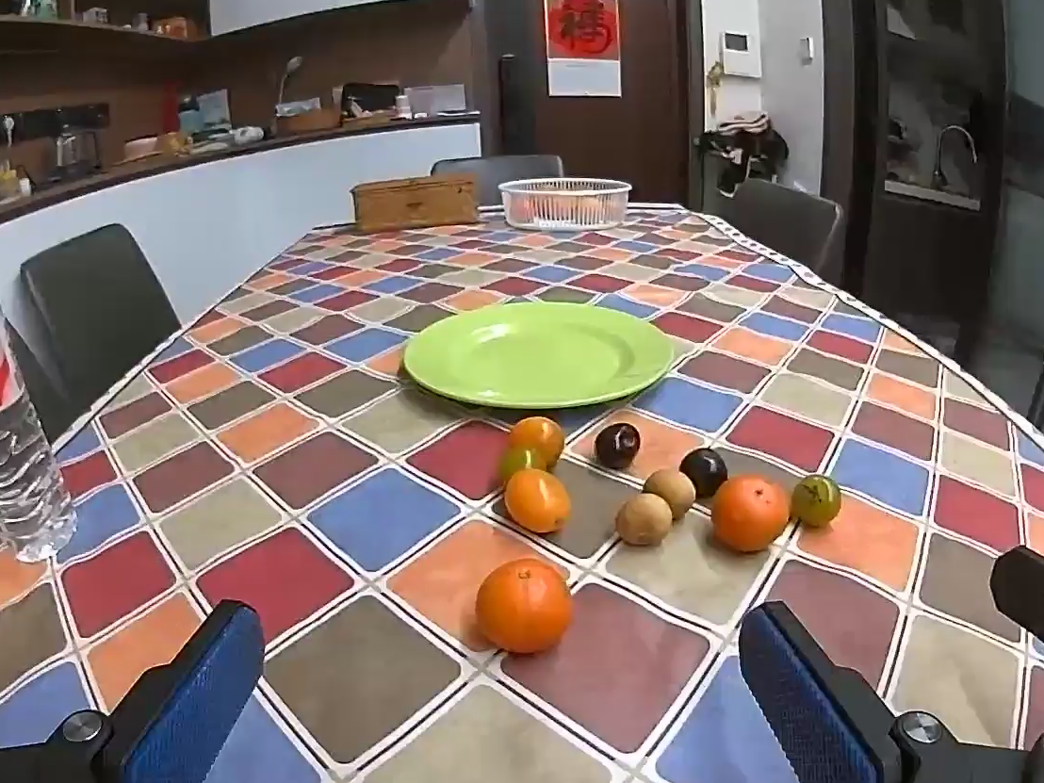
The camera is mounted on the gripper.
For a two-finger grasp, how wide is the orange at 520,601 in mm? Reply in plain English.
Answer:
Roughly 39mm.
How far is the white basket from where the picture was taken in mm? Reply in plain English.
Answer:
Close to 1015mm.
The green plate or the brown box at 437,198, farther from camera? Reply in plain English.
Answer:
The brown box lies farther out.
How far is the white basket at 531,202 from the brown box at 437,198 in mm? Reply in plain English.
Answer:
My estimate is 202mm.
